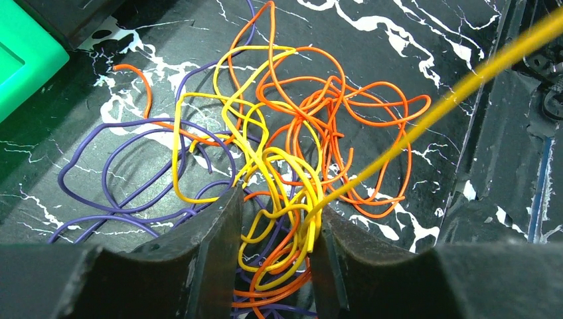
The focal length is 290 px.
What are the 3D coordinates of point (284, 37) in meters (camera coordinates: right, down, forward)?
(0.005, -0.082, 0.189)

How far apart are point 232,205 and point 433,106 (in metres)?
0.171

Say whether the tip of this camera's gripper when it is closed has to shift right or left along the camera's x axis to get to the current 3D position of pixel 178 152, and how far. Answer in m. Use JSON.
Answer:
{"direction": "left", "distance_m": 0.051}

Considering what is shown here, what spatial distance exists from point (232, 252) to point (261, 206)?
4.5 centimetres

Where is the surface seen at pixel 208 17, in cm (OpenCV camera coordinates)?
(-4.2, -9.0, 17.8)

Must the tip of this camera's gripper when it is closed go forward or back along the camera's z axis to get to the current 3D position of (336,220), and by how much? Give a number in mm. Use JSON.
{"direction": "back", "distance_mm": 46}

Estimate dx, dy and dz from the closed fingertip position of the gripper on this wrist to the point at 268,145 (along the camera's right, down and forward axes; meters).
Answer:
(-0.002, -0.027, 0.020)

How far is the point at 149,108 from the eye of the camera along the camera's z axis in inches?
6.19

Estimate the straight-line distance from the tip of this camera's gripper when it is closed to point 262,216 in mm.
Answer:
16

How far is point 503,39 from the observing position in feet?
0.810

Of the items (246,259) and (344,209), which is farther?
(344,209)

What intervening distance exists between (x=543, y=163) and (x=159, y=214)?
287 millimetres

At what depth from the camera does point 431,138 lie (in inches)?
8.00

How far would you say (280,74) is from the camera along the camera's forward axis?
7.19 inches

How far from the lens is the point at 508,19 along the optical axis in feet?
0.832

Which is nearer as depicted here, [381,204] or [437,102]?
[381,204]

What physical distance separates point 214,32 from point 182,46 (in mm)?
22

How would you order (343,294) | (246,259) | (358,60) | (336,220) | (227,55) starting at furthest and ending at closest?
1. (358,60)
2. (227,55)
3. (246,259)
4. (336,220)
5. (343,294)

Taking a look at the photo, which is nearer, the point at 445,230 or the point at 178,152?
the point at 178,152

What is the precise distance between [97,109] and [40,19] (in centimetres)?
4.6

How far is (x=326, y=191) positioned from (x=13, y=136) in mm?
165

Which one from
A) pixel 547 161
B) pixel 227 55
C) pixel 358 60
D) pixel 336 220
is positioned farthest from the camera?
pixel 547 161

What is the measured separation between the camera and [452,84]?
0.220 m

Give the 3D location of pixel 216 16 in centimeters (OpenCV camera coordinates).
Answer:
(-3.8, -9.1, 18.0)

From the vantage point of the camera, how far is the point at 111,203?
5.61 inches

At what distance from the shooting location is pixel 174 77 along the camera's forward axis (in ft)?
0.540

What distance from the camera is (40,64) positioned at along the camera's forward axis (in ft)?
0.389
